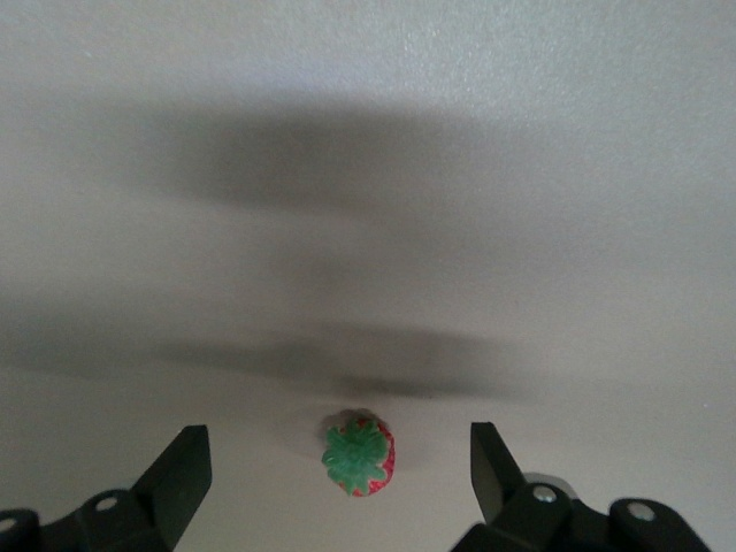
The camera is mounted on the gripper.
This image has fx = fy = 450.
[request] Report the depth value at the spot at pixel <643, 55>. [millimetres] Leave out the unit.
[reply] 141
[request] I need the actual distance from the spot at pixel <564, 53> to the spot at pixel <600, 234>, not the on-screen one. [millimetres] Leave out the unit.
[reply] 64
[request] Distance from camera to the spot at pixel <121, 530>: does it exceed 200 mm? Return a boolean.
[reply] false
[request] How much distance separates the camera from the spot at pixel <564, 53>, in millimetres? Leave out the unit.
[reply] 142
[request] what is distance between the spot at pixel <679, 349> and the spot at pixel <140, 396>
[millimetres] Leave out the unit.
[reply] 227
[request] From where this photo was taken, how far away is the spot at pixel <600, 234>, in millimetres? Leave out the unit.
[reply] 162
